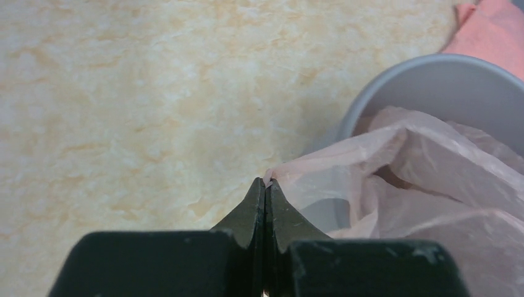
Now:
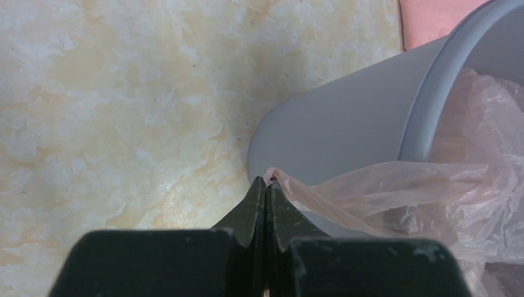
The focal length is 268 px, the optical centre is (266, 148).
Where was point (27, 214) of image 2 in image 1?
[147, 190]
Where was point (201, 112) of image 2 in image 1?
[260, 140]
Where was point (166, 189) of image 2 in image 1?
[229, 191]
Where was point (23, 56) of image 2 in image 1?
[165, 99]
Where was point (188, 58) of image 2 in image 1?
[255, 104]
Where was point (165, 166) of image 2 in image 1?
[231, 174]
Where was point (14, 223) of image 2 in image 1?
[139, 194]
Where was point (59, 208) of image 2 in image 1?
[163, 190]
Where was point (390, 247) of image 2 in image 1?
on the gripper
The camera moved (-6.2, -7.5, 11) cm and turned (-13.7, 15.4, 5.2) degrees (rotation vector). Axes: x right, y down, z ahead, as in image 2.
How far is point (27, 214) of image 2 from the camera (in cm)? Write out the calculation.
In image 1: (147, 190)
Lens distortion: small
Without the rotation = (147, 190) rotated by (13.7, -15.4, -5.2) degrees = (51, 143)
Shift in y = 143 - 214 = -71 px
Pixels from centre = 143 - 148 = -5 px
Depth = (focal length * move down - pixels from centre * move ahead) / shift = (268 * (-7.5) - (-5) * 11) / (-71) = (-2010 - (-55)) / (-71) = -1955 / (-71) = 27.5 cm
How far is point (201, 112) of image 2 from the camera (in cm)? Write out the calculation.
In image 1: (260, 140)
Lens distortion: small
Without the rotation = (260, 140) rotated by (13.7, -15.4, -5.2) degrees = (180, 76)
Shift in y = 76 - 112 = -36 px
Pixels from centre = 76 - 148 = -72 px
Depth = (focal length * move down - pixels from centre * move ahead) / shift = (268 * (-7.5) - (-72) * 11) / (-36) = (-2010 - (-792)) / (-36) = -1218 / (-36) = 33.8 cm
